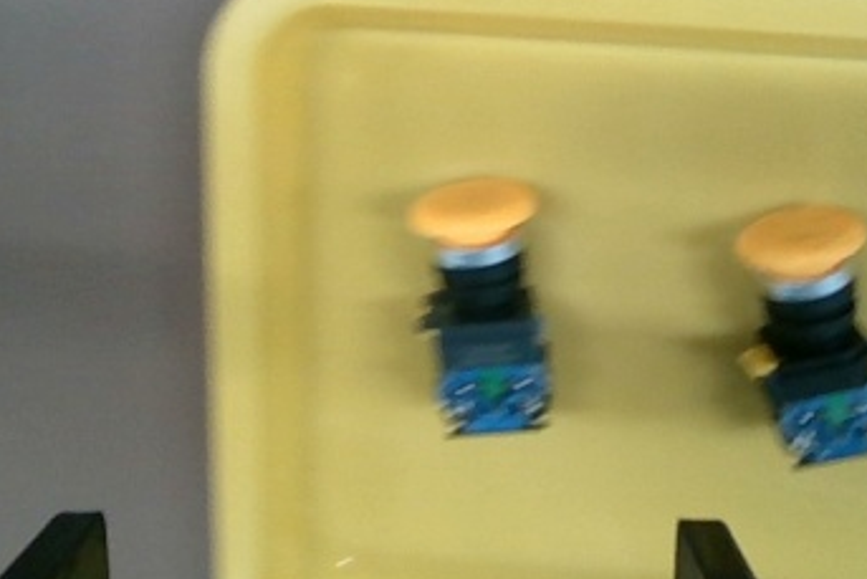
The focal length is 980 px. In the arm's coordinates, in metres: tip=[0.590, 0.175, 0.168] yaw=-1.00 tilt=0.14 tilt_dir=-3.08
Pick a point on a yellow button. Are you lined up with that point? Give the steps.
Yellow button: pixel (478, 211)
Where the gripper would land: (457, 275)
Gap right in the picture ~ 0.007 m
Gap up in the picture ~ 0.020 m
Picture right, in the arm's axes = (cos(yaw), sin(yaw)) = (cos(-1.00), sin(-1.00)) = (0.540, -0.841)
Picture up, in the arm's axes = (-sin(yaw), cos(yaw)) = (0.841, 0.540)
Move = gap right * picture right + gap up * picture up = 0.007 * (0.540, -0.841) + 0.020 * (0.841, 0.540) = (0.021, 0.005) m
New position = tip + move = (0.590, 0.175) + (0.021, 0.005) = (0.611, 0.180) m
Distance to move = sqrt(0.021**2 + 0.005**2) = 0.022 m
Lined up (within 0.02 m)? 0.022 >= 0.02, so no
